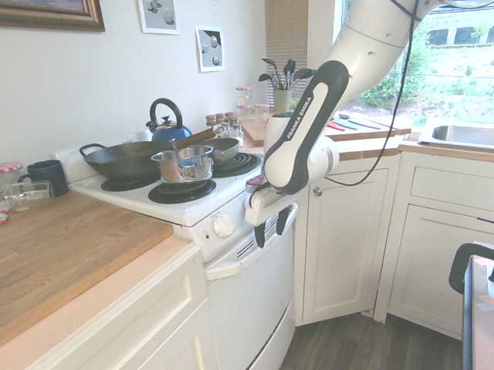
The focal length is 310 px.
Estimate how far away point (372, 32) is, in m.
0.465
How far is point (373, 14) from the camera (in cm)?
45.6
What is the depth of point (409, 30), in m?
0.465
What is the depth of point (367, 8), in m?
0.460
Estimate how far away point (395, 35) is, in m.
0.463
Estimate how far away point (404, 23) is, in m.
0.455
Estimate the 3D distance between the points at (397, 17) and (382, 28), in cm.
2.4
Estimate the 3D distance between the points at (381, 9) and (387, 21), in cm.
2.0
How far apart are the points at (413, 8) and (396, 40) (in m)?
0.044
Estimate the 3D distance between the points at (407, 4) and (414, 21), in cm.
2.9
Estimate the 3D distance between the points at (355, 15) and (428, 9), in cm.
10.0
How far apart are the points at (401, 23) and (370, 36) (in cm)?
4.4
